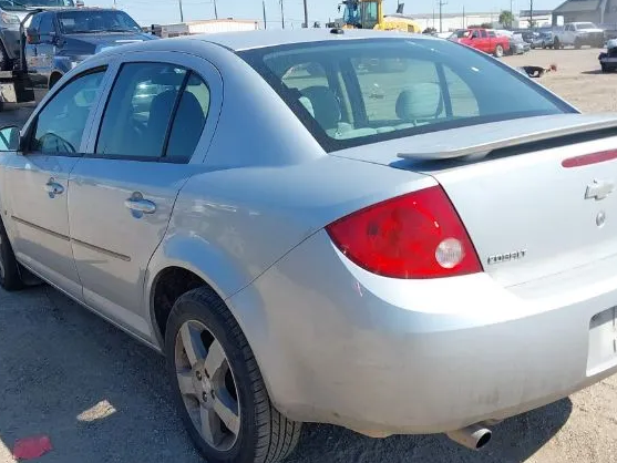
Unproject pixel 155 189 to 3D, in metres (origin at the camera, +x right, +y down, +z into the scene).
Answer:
(-0.65, -0.18, 3.10)

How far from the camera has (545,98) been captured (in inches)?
131

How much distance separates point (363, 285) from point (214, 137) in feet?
3.46

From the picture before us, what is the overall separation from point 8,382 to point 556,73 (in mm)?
25457

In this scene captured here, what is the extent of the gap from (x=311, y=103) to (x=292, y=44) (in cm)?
52

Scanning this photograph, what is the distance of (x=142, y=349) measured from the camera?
425 cm

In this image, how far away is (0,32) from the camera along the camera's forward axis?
1761 cm

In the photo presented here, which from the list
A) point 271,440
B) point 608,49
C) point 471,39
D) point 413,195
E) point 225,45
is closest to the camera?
point 413,195

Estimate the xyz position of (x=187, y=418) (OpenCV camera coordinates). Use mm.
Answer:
(-522, 807, 3163)

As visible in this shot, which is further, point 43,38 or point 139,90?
point 43,38

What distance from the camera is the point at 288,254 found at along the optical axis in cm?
239

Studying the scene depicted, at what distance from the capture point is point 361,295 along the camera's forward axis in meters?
2.20

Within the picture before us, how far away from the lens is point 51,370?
4045 mm

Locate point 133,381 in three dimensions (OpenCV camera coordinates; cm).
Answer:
(-92, 79, 386)

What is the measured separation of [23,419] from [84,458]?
0.55 meters

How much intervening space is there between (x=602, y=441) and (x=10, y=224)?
12.6ft

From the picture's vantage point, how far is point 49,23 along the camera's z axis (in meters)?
15.2

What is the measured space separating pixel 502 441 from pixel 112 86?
252 centimetres

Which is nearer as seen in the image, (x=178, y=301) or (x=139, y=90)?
(x=178, y=301)

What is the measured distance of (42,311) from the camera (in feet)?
16.2

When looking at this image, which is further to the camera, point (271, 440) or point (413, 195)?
point (271, 440)

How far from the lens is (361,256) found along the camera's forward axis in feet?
7.33

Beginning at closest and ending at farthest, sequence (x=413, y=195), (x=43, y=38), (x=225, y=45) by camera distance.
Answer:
1. (x=413, y=195)
2. (x=225, y=45)
3. (x=43, y=38)
